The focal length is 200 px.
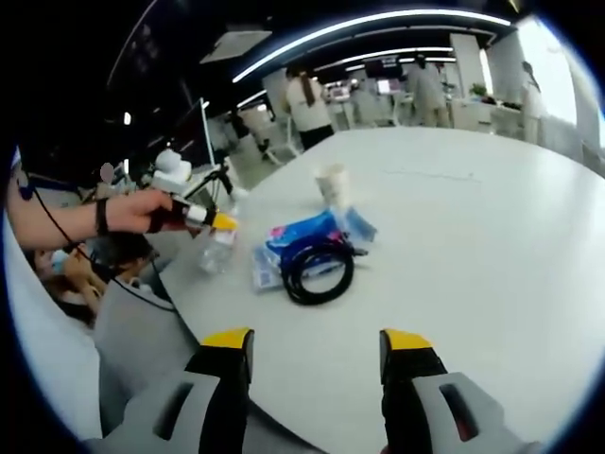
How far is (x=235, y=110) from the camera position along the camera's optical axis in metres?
3.989

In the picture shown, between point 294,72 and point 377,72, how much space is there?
5.544ft

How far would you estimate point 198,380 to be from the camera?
50mm

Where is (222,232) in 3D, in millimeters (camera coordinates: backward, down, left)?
(-349, -6, 166)

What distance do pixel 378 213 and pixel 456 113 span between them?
2.946 metres

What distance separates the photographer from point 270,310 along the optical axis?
27.4cm

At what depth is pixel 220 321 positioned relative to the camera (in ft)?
0.925

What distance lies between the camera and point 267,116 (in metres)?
3.994

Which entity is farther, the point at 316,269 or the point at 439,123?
the point at 439,123

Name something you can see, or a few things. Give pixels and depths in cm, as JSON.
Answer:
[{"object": "bottle", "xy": [217, 253], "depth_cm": 37.0}, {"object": "packet", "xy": [304, 235], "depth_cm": 33.2}, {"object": "round table", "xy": [473, 227], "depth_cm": 26.2}]

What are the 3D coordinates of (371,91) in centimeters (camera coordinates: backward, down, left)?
(-273.2, -254.1, -106.2)

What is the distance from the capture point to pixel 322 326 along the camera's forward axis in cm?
23.2

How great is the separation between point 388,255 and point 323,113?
204.5 cm

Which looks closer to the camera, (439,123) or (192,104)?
(192,104)

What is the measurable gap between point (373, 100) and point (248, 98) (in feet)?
10.130

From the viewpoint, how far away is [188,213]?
28.7 centimetres

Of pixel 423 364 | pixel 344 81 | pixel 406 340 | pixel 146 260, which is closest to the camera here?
pixel 423 364

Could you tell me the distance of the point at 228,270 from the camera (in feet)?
1.249
